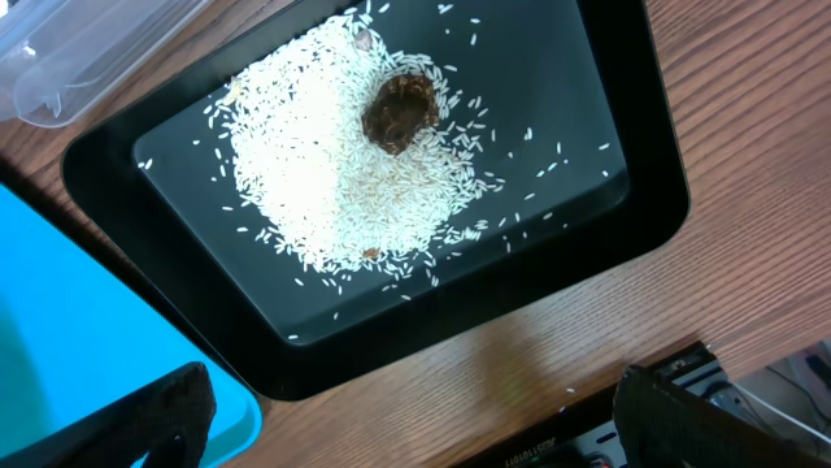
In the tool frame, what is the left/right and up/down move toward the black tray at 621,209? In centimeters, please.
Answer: 12.6 to the right and 2.2 down
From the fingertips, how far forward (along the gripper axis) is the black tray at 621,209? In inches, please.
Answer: 6.6
